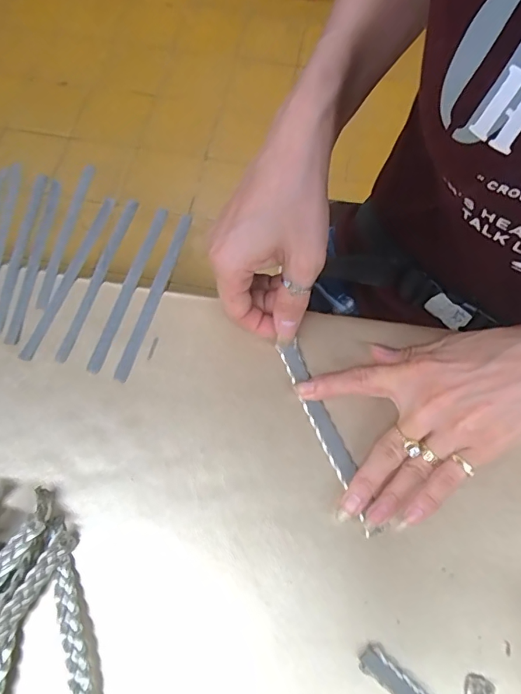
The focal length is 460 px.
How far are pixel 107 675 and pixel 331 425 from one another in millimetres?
189

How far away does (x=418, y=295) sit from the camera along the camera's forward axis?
34.5 cm

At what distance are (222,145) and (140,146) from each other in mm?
233

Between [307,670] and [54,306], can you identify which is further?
[54,306]

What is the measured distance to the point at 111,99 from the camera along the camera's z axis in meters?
1.32

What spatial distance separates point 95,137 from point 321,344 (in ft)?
4.06

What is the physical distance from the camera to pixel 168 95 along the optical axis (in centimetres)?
136.1

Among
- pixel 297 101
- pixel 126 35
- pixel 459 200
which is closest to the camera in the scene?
pixel 459 200

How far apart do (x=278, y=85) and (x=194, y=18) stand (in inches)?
15.24

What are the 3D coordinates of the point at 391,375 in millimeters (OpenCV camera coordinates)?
(80, 18, 279)

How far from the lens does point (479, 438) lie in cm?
25.0

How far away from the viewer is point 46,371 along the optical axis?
11.99 inches

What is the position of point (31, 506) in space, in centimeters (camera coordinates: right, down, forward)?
(-14.0, 9.8, 27.7)

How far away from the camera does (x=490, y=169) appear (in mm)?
190

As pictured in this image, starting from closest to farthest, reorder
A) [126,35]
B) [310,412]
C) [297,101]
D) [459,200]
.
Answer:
[459,200]
[297,101]
[310,412]
[126,35]

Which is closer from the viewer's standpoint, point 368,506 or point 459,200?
point 459,200

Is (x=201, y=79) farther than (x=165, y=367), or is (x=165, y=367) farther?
(x=201, y=79)

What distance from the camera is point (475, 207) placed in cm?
22.5

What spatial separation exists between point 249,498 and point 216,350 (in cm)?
10.0

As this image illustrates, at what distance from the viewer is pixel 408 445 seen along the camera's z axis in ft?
0.86

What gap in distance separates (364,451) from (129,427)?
5.98 inches

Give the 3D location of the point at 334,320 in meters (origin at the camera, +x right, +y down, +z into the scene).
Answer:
(0.052, -0.019, 0.325)

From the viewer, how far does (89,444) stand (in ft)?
0.95
